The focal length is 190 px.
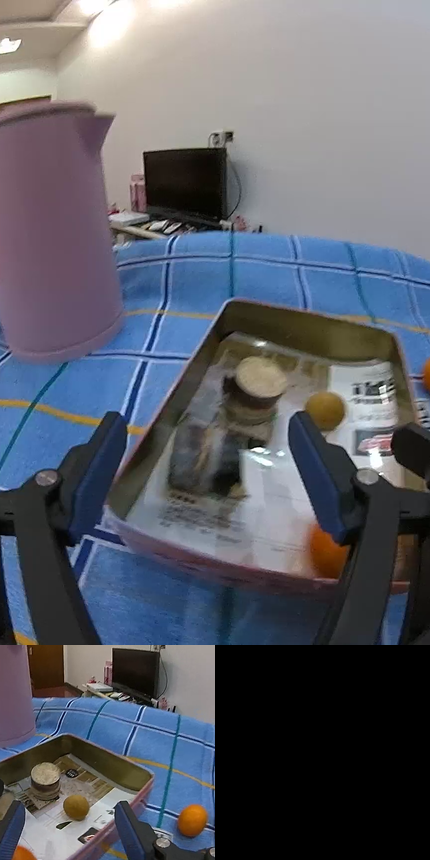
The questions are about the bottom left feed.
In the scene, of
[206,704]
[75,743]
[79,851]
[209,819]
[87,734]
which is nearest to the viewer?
[79,851]

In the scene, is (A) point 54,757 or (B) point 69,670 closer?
(A) point 54,757

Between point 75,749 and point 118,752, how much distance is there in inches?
2.87

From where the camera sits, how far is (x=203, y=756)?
0.300 m

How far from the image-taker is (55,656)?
3.796 meters

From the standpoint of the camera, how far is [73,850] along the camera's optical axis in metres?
0.165

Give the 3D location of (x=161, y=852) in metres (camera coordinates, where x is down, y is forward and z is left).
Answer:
(0.042, 0.072, -0.025)

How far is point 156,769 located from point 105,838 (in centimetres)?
16.1

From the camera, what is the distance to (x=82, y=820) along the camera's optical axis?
0.199 meters

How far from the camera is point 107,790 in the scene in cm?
24.6

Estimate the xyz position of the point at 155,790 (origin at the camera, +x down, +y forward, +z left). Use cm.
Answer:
(5.1, 25.4, -6.7)

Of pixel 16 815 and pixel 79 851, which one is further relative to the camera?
pixel 79 851

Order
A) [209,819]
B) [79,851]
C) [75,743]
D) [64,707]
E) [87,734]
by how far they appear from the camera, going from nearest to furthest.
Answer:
[79,851] → [209,819] → [75,743] → [87,734] → [64,707]

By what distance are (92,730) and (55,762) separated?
4.05 inches

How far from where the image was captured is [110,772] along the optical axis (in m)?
0.257

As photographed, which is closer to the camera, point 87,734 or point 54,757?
point 54,757

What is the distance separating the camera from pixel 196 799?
9.49 inches

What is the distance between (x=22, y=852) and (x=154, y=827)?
0.469ft

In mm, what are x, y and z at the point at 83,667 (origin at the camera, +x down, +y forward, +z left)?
(-1536, 3203, 376)

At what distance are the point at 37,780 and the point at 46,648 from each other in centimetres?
430.9

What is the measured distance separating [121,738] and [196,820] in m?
0.190

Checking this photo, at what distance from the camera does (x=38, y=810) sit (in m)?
0.202

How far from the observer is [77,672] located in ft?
11.434
